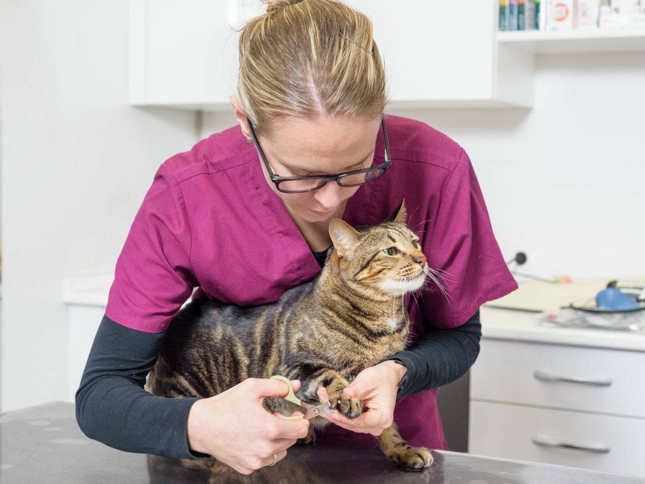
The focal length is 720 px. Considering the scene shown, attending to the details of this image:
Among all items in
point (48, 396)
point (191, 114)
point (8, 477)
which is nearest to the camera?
point (8, 477)

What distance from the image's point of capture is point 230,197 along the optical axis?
1.12 m

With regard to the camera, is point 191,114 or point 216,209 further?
point 191,114

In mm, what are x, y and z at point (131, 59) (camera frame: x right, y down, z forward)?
(-654, -627, 2471)

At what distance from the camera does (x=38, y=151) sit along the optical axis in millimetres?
2116

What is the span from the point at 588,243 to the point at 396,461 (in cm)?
157

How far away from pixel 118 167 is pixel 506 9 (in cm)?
134

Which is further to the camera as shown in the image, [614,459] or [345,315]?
[614,459]

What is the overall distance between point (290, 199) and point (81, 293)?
1410 millimetres

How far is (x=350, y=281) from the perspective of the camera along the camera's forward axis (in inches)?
44.7

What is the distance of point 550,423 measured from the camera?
194 cm

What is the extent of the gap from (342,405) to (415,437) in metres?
0.46

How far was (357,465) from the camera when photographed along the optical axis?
1.03 meters

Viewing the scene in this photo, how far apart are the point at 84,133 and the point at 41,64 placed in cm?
26

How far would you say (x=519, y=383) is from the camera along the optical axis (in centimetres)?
195

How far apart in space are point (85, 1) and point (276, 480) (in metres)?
1.84

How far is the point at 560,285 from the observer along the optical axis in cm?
230

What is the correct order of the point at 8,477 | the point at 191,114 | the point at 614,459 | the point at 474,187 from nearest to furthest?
the point at 8,477 < the point at 474,187 < the point at 614,459 < the point at 191,114

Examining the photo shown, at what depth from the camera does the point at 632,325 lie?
187 centimetres

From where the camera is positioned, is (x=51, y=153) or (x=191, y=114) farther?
(x=191, y=114)

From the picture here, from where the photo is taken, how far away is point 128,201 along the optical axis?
8.24ft

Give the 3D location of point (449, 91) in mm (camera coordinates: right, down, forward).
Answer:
(366, -433, 2097)

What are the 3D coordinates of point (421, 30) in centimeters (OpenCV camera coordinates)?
(28, -61, 210)
